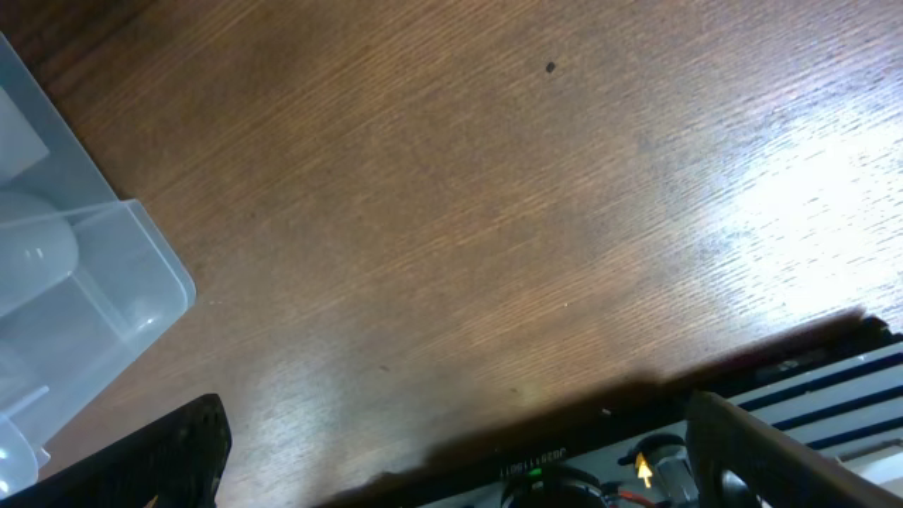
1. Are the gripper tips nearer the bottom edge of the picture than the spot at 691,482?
No.
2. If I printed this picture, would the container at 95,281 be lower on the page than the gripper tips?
No.
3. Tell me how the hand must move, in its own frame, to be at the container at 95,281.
Left: 22.9 centimetres, then down: 6.8 centimetres, then forward: 18.6 centimetres.
